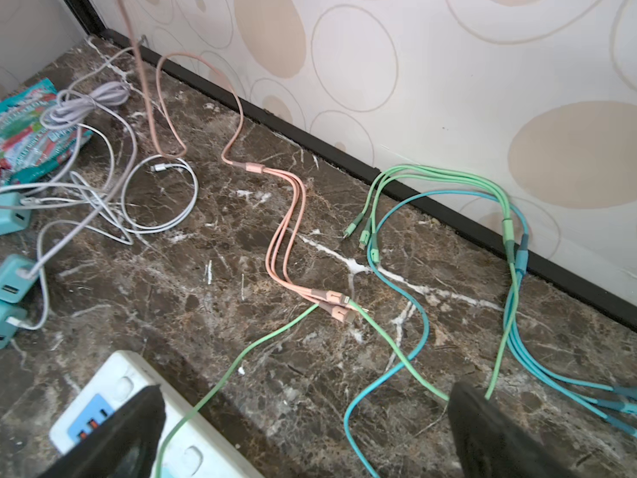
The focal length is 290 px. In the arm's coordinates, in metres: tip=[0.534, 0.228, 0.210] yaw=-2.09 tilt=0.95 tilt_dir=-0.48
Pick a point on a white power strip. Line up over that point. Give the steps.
White power strip: at (204, 467)
Where the gripper would land: (315, 396)
Error right in the picture ~ -0.086 m
Error up in the picture ~ -0.046 m
Picture right, in the arm's axes = (cos(yaw), sin(yaw)) = (cos(-2.09), sin(-2.09)) = (-0.496, -0.868)
Picture up, in the arm's axes = (-sin(yaw), cos(yaw)) = (0.868, -0.496)
Move = error right * picture right + error up * picture up = -0.086 * (-0.496, -0.868) + (-0.046) * (0.868, -0.496) = (0.003, 0.097) m
New position = tip + move = (0.534, 0.228) + (0.003, 0.097) = (0.537, 0.325) m
Distance to move = sqrt(0.003**2 + 0.097**2) = 0.097 m
Lined up to begin with (within 0.02 m)? 0.097 >= 0.02, so no
